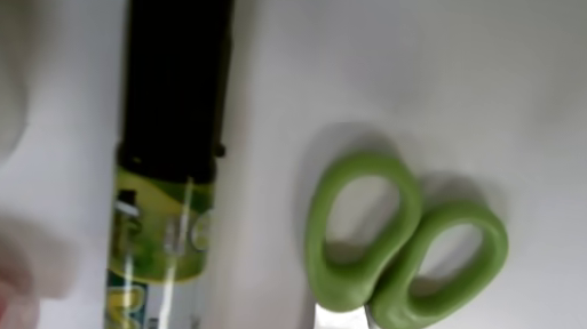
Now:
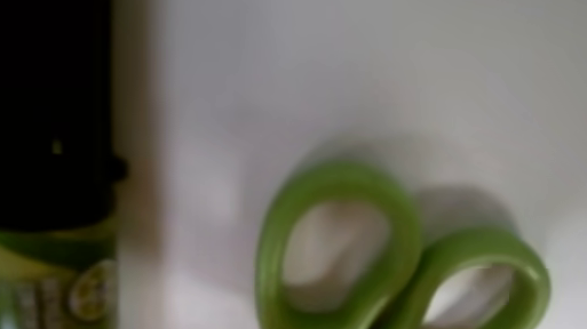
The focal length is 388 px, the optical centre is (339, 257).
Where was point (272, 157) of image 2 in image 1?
[322, 146]
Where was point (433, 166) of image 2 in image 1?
[431, 157]
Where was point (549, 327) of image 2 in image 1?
[512, 283]
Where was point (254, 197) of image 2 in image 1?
[307, 174]
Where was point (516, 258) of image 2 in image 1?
[485, 222]
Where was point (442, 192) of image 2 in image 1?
[436, 176]
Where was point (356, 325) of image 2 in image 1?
[373, 269]
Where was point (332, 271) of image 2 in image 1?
[357, 231]
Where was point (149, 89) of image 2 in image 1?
[245, 97]
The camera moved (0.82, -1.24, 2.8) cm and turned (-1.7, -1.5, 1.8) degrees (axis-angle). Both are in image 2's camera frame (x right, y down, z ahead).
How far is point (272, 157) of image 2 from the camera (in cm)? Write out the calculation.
Same point in image 1: (322, 146)
Lens distortion: small
Corrected for the turn = (322, 146) rotated by (1.7, 1.5, -1.8) degrees = (328, 134)
Shift in x = 328 − 272 = 56 px
Pixels from centre = 328 − 339 = -11 px
Depth = (focal length × move right − pixels from centre × move ahead) / shift = (388 × 0.82 − (-11) × 2.8) / 56 = (318.16 − (-30.8)) / 56 = 348.96 / 56 = 6.2 cm
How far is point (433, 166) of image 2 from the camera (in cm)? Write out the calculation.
Same point in image 1: (431, 157)
Lens distortion: small
Corrected for the turn = (431, 157) rotated by (1.7, 1.5, -1.8) degrees = (439, 141)
Shift in y = 141 − 166 = -25 px
Pixels from centre = 141 − 257 = -116 px
Depth = (focal length × move down − pixels from centre × move ahead) / shift = (388 × (-1.24) − (-116) × 2.8) / (-25) = (-481.12 − (-324.8)) / (-25) = -156.32 / (-25) = 6.3 cm
